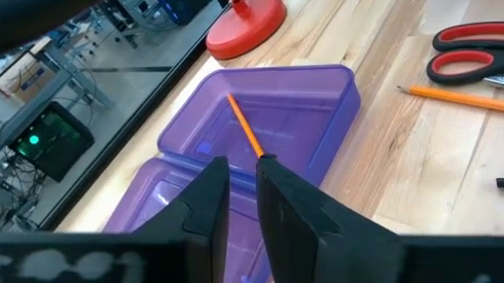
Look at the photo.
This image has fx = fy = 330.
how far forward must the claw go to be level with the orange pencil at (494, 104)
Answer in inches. Roughly 5.2 inches ahead of the tips.
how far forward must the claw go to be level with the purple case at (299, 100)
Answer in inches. Roughly 10.1 inches ahead of the tips.
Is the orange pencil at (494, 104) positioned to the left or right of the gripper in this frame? My answer: right.
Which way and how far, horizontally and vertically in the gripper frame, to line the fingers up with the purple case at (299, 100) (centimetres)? The sideways and vertical offset from the gripper's axis to the purple case at (299, 100) is 8.4 centimetres right and 5.7 centimetres down.
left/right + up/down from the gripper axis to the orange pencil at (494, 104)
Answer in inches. The alignment correction needed for the orange pencil at (494, 104) in gripper coordinates is 7.7 inches right and 0.8 inches down.
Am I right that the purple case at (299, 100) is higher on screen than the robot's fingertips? Yes.
